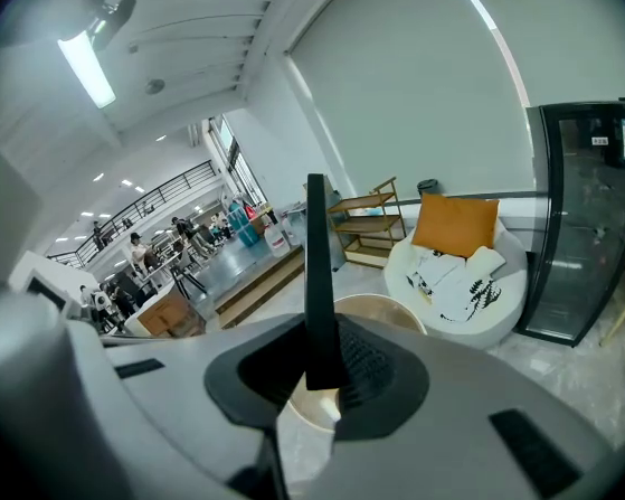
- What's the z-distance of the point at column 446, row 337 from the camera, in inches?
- It's 26.3in away.
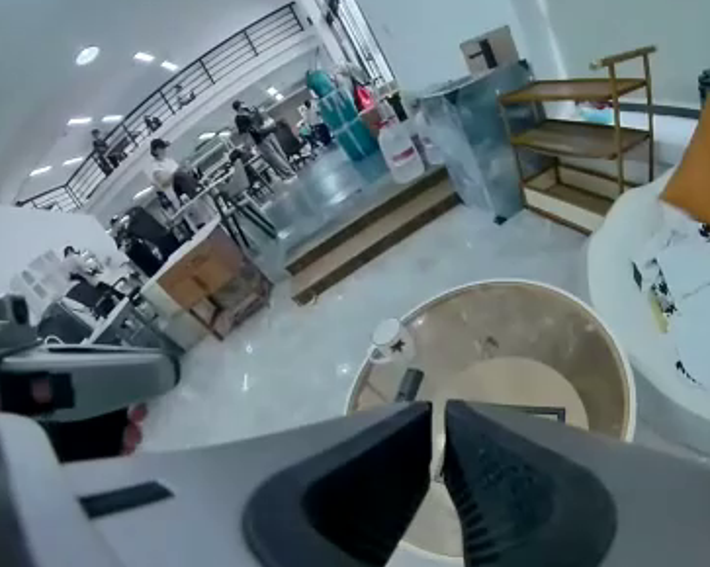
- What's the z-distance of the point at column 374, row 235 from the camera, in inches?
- It's 84.0in away.
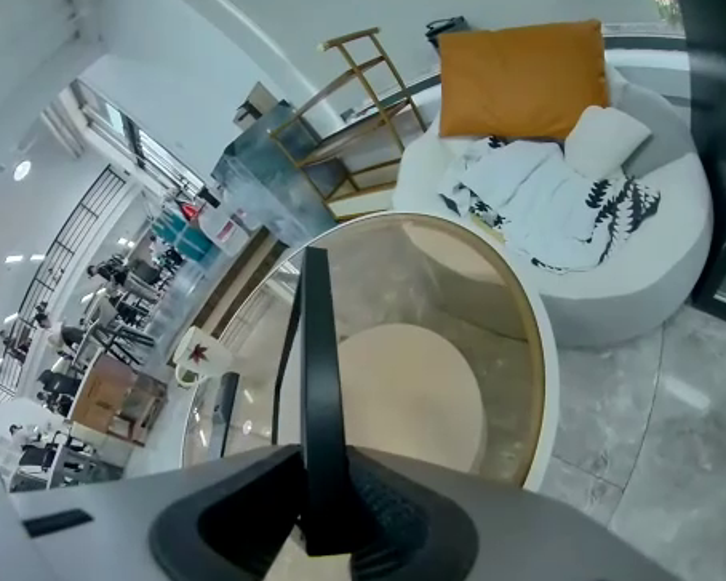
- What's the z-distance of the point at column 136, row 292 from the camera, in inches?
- It's 148.7in away.
